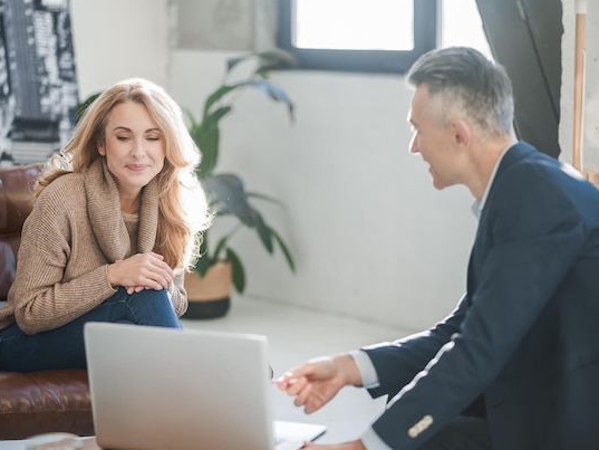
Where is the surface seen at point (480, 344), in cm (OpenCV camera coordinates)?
(29, 19, 177)

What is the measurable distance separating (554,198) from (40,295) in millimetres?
1327

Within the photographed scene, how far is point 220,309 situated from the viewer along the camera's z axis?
498 centimetres

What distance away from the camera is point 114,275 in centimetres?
265

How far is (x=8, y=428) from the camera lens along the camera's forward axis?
2521mm

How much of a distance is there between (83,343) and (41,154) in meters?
2.36

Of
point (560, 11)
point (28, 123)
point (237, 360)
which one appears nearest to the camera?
point (237, 360)

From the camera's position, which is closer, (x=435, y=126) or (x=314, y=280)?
(x=435, y=126)

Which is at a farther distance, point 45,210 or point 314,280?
point 314,280

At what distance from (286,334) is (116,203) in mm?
2044

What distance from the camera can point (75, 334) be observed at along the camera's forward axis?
105 inches

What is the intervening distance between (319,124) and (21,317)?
2504 mm

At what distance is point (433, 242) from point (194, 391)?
288 centimetres

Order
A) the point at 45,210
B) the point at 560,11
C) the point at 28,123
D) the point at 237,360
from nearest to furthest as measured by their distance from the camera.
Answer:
the point at 237,360 < the point at 45,210 < the point at 560,11 < the point at 28,123

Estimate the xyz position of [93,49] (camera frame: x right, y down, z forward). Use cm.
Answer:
(-97, -82, 517)

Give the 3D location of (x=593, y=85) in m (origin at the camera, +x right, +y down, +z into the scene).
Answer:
(0.87, -0.41, 3.24)

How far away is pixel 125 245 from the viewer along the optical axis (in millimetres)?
2787

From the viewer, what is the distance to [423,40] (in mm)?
4572

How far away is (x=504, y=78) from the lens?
1.92 m

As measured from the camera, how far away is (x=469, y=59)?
1.91 meters

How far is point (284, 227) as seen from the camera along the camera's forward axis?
17.0ft

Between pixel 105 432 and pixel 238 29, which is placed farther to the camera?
pixel 238 29

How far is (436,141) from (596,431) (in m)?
0.57
